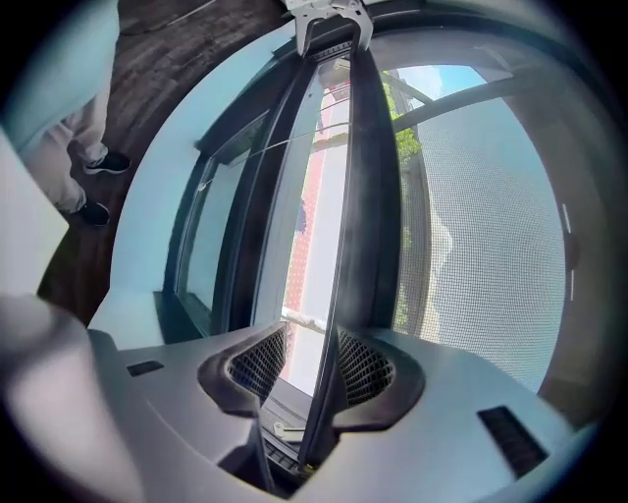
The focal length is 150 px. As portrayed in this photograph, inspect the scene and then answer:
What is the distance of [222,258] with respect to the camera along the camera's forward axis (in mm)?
188

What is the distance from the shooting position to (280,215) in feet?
0.642

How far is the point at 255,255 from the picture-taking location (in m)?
0.174

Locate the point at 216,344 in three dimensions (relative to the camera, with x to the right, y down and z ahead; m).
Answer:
(-0.052, 0.051, 0.064)

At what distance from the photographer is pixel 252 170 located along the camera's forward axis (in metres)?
0.189

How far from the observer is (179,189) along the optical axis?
66.1cm

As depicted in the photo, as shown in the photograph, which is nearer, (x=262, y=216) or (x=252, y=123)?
(x=262, y=216)

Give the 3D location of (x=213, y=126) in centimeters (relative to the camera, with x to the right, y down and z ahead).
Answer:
(-52.6, -65.5, 56.3)

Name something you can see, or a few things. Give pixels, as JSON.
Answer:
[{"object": "bar", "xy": [373, 195]}]

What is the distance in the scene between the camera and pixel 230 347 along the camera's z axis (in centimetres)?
6.4

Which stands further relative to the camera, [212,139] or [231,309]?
[212,139]

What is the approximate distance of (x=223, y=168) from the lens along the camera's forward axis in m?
0.753

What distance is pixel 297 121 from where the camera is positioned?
0.683 feet

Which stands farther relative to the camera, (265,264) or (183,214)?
(183,214)

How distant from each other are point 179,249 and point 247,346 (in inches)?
38.37

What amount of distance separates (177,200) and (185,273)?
0.430 metres

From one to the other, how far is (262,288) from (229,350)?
116 millimetres

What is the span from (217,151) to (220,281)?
95.5 centimetres
